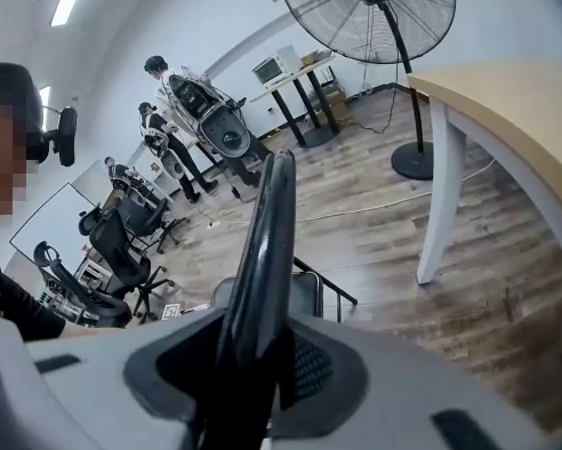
[request] Next, the distance between the spot at 329,171 and the spot at 343,304. Give it in m.
[reply] 1.06 metres
[request] farther from camera: the spot at 329,171 than the spot at 343,304? Answer yes or no.
[reply] yes
[request] Which of the spot at 386,178 or the spot at 197,219 is the shorter distance from the camera?
[reply] the spot at 386,178
[request] So how far is the spot at 386,178 from the spot at 403,243, in m?
[reply] 0.50 metres
[request] quick q: the spot at 170,217 farther from cam than the spot at 403,243? Answer yes or no.
[reply] yes
[request] I'd like the distance from the camera to the spot at 279,71. Give it in m.
[reply] 1.33 metres
[request] what is distance between the spot at 279,71 and the spot at 197,219
Give it in m.
[reply] 2.02 metres
